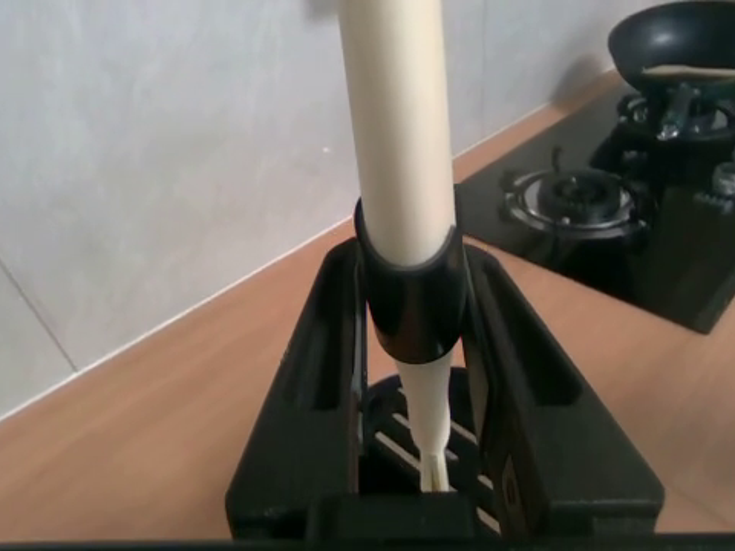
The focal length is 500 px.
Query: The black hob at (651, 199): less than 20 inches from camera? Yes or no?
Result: no
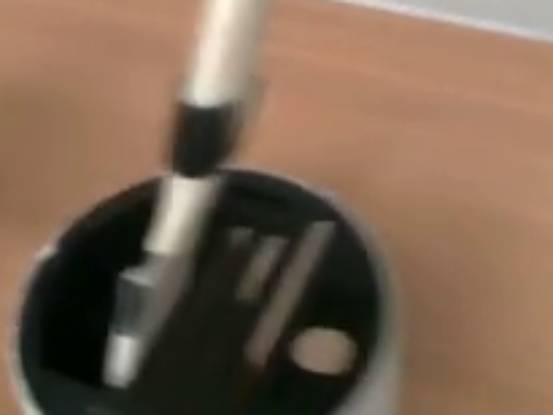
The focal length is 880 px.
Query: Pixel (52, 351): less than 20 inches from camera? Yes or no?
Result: yes
